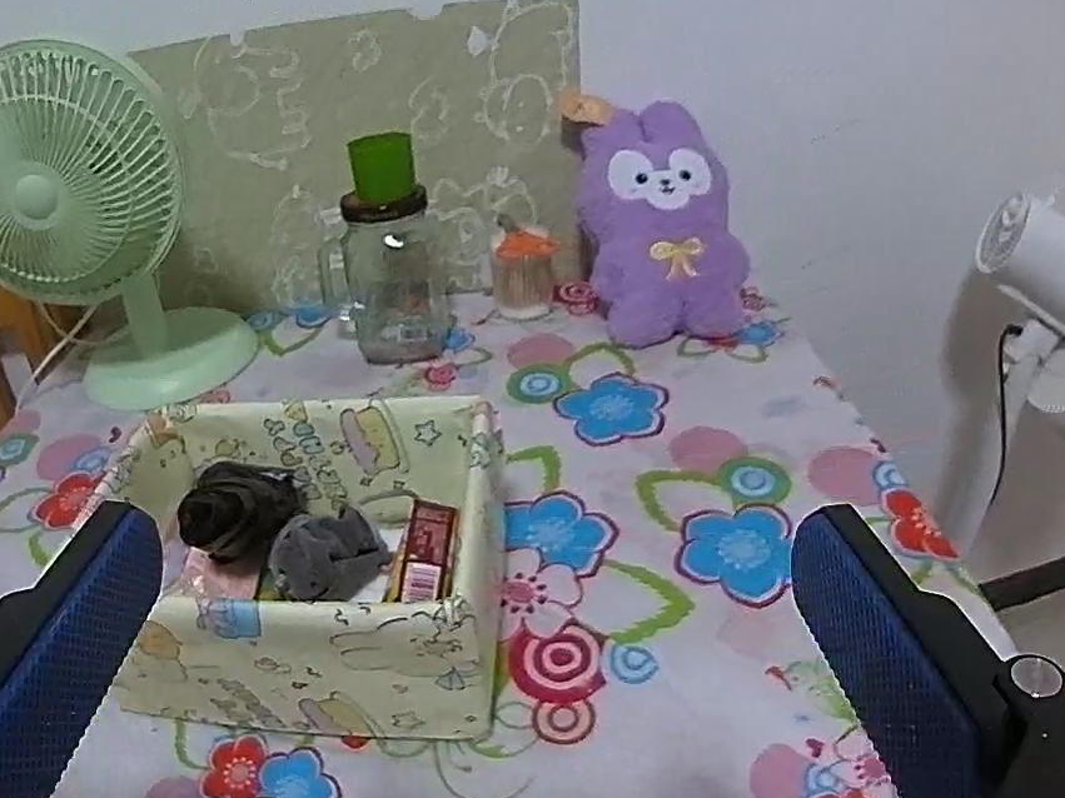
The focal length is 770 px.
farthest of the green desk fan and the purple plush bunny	purple plush bunny
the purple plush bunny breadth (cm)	11.8
